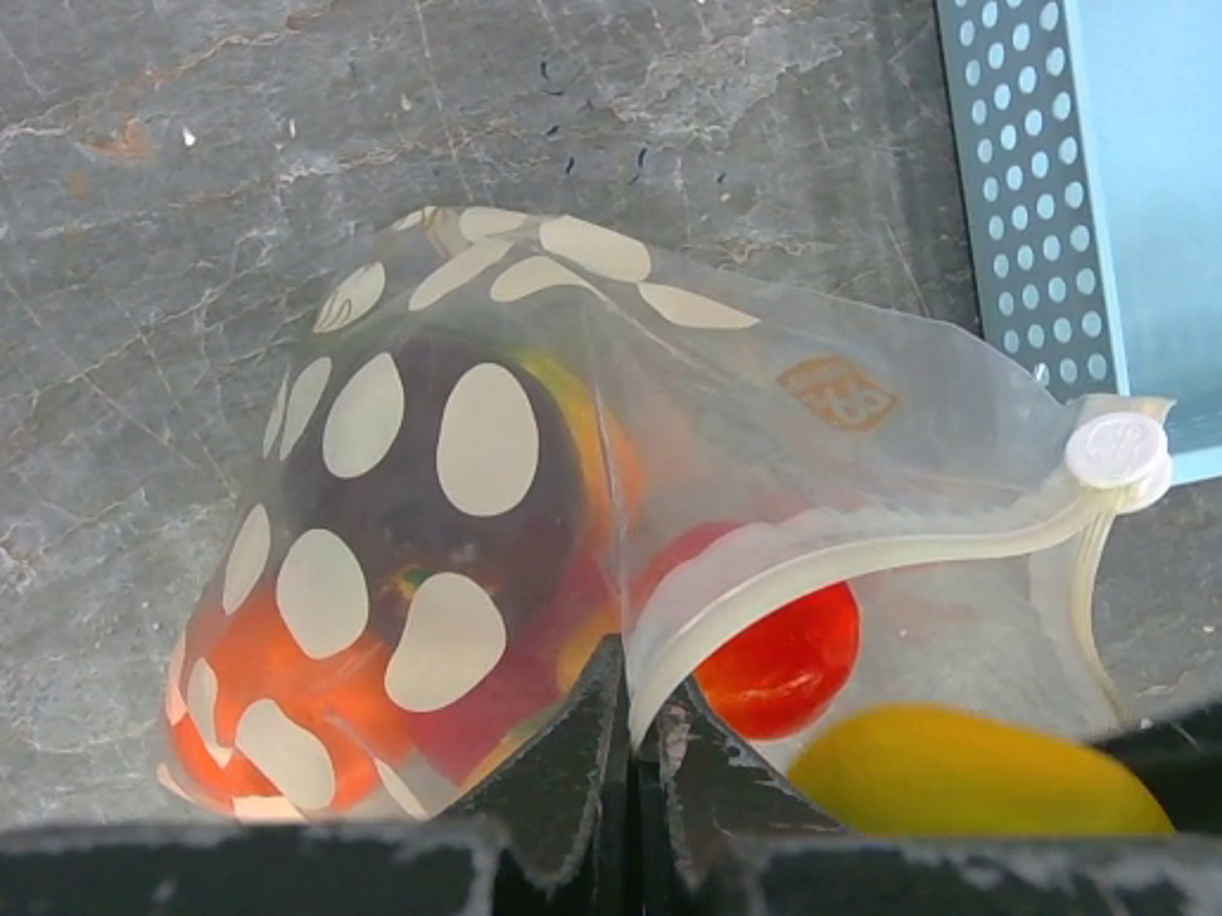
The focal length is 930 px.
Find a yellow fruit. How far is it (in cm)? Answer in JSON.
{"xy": [907, 767], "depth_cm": 15.2}
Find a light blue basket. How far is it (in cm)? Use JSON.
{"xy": [1175, 124], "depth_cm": 40.4}
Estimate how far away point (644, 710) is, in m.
0.110
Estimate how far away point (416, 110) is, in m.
0.323
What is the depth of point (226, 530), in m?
0.315
